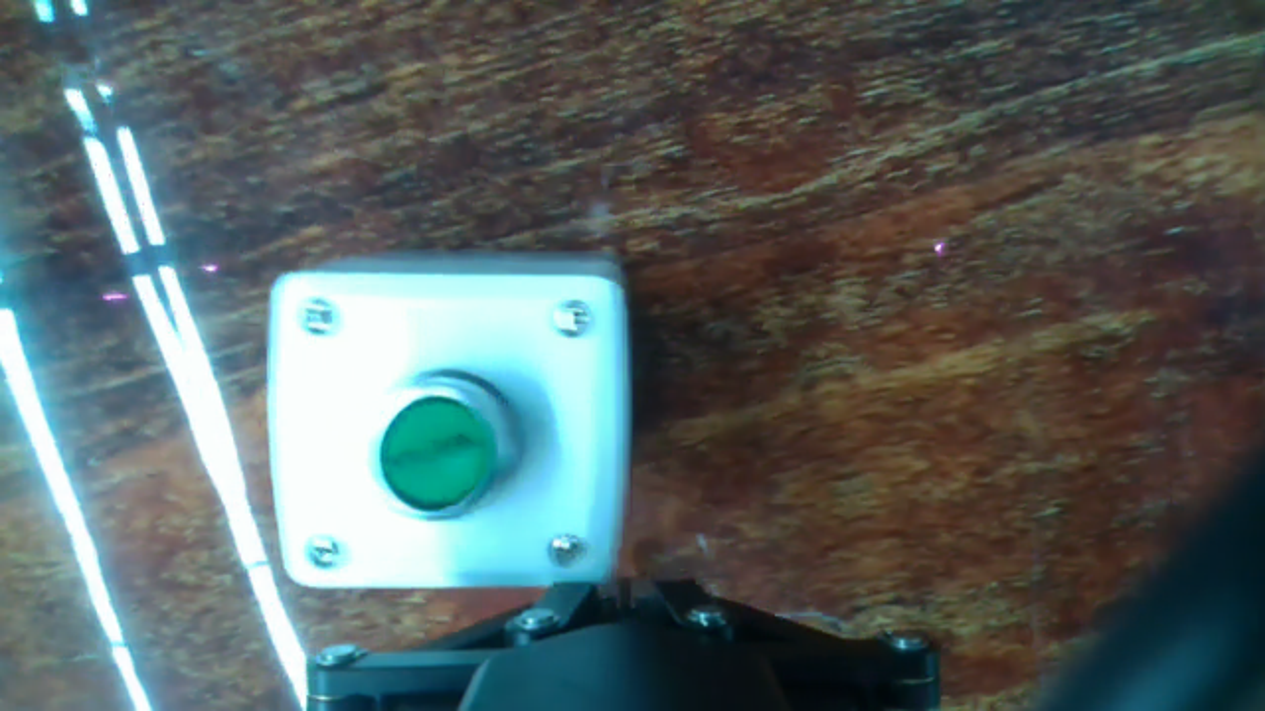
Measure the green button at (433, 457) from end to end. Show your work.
Real size ≈ 2.3 cm
Edges: (396, 495), (477, 414)
Size in pixels = √((477 - 396)² + (495 - 414)²) = 115 px
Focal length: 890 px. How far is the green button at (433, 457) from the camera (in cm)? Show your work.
Depth = focal length · real size / size in pixels = 890 · 2.3 / 115 = 17.8 cm
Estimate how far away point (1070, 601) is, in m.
0.276
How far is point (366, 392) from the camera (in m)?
0.187
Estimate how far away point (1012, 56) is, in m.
0.247
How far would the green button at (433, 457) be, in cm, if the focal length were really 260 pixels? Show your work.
Depth = focal length · real size / size in pixels = 260 · 2.3 / 115 = 5.2 cm
